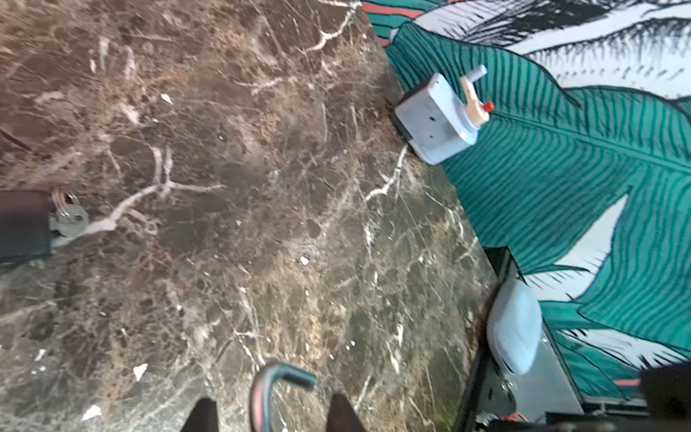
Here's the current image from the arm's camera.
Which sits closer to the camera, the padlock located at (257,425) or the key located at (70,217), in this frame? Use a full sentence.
In the comparison between the padlock located at (257,425) and the key located at (70,217), the closer to the camera is the padlock.
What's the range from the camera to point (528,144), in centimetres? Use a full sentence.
The distance between the lens and point (528,144) is 59 cm.
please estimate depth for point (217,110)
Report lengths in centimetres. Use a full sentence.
From where the picture was taken, point (217,110) is about 28 cm away.
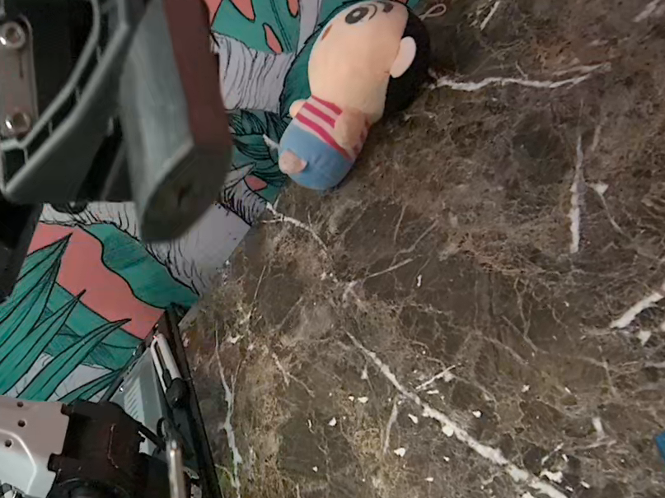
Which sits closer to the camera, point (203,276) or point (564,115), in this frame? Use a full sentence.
In the comparison between point (203,276) and point (564,115), the closer to the camera is point (564,115).
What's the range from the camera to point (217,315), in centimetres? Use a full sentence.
The distance between the lens and point (217,315) is 65 cm.
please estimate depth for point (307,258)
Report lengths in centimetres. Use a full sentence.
From where the picture was taken, point (307,258) is about 58 cm away.
